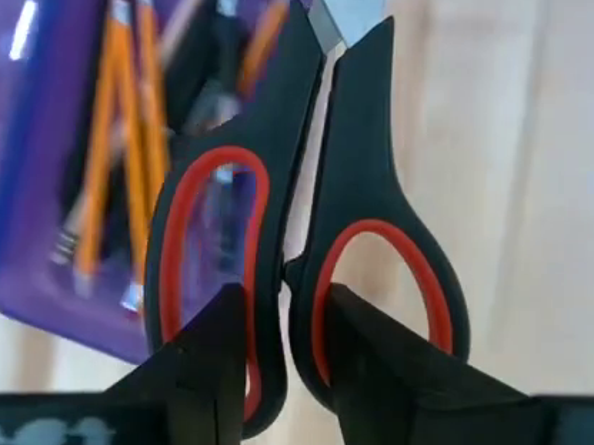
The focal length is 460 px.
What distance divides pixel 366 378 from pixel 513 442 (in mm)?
36

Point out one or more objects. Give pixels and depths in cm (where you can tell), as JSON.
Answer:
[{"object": "scissors", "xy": [316, 180]}, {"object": "handles", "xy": [290, 274], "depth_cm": 10.1}, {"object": "box", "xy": [2, 151]}]

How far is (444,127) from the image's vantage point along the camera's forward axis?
0.706ft

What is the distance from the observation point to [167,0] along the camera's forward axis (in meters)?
0.247

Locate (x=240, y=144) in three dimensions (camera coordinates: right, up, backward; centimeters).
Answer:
(-1.3, 1.7, -10.0)

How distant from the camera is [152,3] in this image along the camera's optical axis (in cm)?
24.3

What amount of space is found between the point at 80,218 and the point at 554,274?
23.0 centimetres

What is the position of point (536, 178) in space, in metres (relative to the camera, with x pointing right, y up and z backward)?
(0.100, 0.018, -0.206)

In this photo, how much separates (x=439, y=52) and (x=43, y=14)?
0.198 m

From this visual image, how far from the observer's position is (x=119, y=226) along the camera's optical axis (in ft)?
0.776

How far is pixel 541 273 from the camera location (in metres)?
0.203

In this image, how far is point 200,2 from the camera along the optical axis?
23.5 cm

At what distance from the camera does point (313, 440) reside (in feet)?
0.711

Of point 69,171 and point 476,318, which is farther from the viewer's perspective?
point 69,171

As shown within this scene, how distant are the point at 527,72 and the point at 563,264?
0.083m

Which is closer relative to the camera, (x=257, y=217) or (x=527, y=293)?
(x=257, y=217)

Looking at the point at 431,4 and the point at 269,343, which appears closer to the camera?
the point at 269,343

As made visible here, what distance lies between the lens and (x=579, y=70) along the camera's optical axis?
0.206 meters
